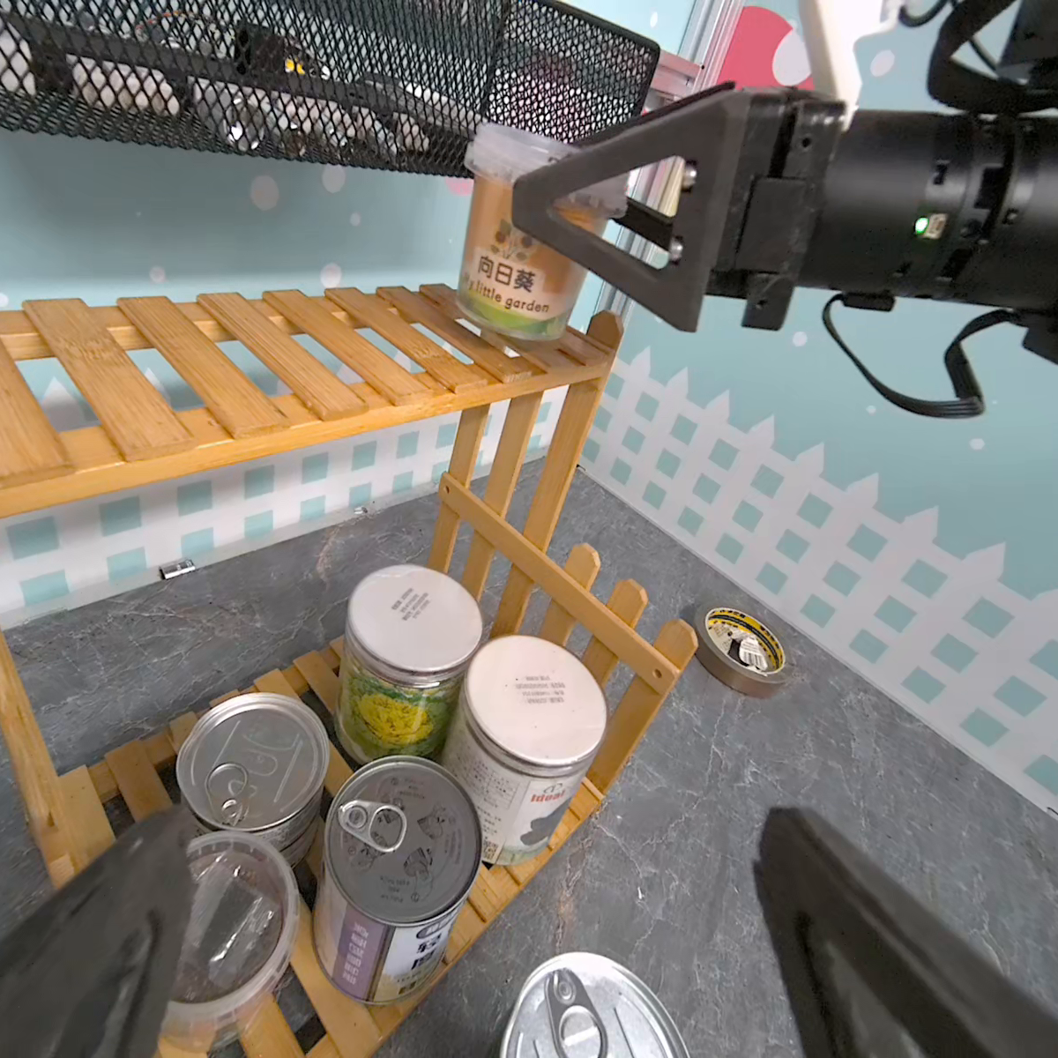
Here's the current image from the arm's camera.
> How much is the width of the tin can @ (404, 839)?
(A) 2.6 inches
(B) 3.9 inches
(A) 2.6 inches
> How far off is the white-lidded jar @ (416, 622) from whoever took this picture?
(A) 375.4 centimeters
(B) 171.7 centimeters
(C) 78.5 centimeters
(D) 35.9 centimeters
(D) 35.9 centimeters
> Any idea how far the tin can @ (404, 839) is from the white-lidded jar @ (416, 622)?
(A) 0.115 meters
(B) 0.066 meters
(A) 0.115 meters
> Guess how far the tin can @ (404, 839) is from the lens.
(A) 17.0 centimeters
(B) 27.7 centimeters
(B) 27.7 centimeters
